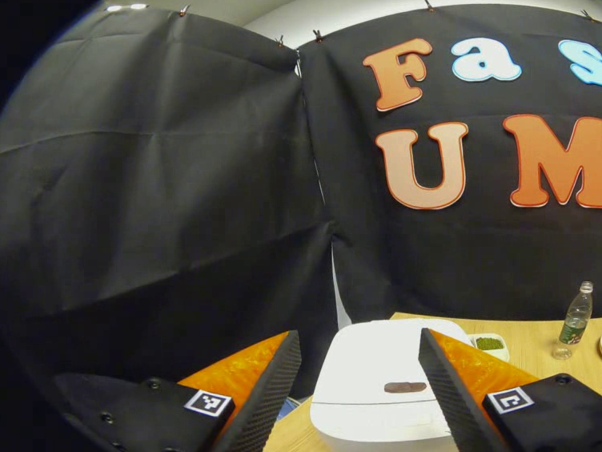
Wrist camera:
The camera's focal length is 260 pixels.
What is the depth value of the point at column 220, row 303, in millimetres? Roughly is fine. 684
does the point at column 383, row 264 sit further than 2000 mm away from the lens No.
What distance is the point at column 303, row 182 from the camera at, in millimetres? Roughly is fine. 999
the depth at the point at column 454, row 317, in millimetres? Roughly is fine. 751
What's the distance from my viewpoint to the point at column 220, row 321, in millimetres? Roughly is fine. 680
